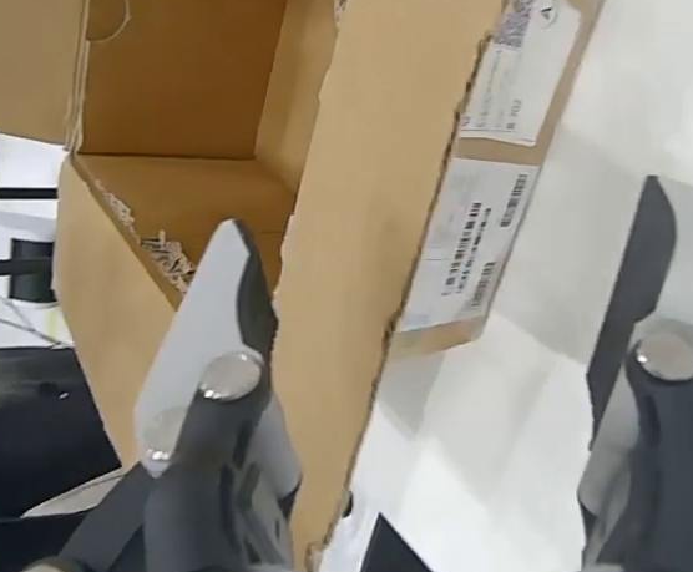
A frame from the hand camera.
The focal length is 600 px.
Of the surface at (444, 324) and the box near (207, 33), the lower depth value goes to the surface at (444, 324).
From where the picture was taken, the surface at (521, 399) is about 35 centimeters away.
The box near (207, 33) lies at a distance from the surface at (521, 399) of about 37 centimeters.
